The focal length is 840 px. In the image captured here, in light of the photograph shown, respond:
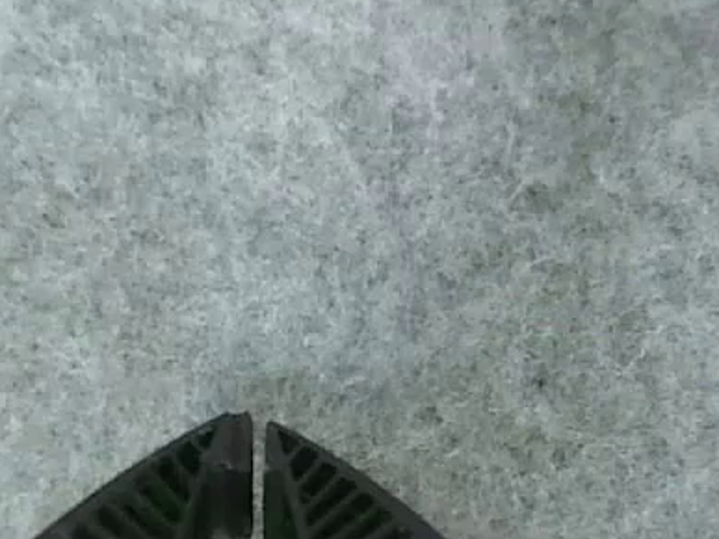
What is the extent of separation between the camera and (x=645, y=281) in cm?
15.3

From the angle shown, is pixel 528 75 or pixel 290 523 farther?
pixel 528 75

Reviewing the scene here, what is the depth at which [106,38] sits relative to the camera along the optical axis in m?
0.137

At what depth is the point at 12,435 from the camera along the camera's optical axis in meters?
0.127

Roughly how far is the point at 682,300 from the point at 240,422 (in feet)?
0.274

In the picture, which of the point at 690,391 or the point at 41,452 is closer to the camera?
the point at 41,452

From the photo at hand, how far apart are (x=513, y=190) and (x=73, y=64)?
7.7cm

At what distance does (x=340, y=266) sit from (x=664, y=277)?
5.9cm

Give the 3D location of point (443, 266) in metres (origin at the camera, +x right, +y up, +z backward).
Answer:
(0.014, 0.000, -0.145)

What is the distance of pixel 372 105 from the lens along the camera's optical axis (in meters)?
0.146

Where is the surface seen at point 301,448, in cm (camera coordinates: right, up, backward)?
(-0.8, -2.5, -11.7)

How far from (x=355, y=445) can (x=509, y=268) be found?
41 mm

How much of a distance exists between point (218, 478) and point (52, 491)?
1.29 inches

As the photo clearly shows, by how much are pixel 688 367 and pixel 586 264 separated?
26 millimetres

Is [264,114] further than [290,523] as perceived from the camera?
Yes

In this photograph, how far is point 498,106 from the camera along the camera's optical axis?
0.150 metres

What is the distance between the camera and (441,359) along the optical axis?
0.143 metres

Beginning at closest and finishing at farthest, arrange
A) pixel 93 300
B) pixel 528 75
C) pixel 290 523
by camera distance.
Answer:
1. pixel 290 523
2. pixel 93 300
3. pixel 528 75

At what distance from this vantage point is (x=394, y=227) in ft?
0.473

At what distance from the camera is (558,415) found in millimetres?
147

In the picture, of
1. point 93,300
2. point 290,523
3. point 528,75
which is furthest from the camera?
point 528,75

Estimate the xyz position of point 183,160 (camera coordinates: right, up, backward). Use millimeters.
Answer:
(-29, 18, -138)

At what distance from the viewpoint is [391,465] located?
0.457ft
